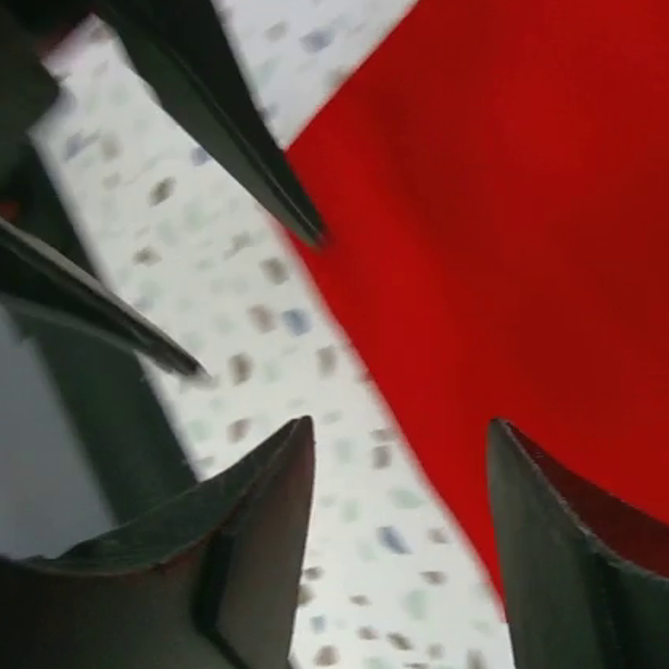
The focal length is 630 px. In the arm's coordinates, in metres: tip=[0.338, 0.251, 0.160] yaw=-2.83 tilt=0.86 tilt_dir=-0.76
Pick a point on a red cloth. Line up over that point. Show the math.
Red cloth: at (612, 241)
Spot straight below the gripper: (561, 358)
Offset right in the picture ≈ 0.020 m
Offset up in the picture ≈ 0.050 m
Picture right, in the arm's axes = (cos(yaw), sin(yaw)) = (cos(-2.83), sin(-2.83)) = (-0.952, -0.307)
Picture up, in the arm's axes = (-sin(yaw), cos(yaw)) = (0.307, -0.952)
Move = offset right × picture right + offset up × picture up = 0.020 × (-0.952, -0.307) + 0.050 × (0.307, -0.952) = (-0.004, -0.054) m
Target = tip + move = (0.338, 0.251) + (-0.004, -0.054) = (0.334, 0.197) m
Length of the move = √((-0.004)² + (-0.054)²) = 0.054 m
Lined up already (within 0.02 m)? 0.054 ≥ 0.02, so no
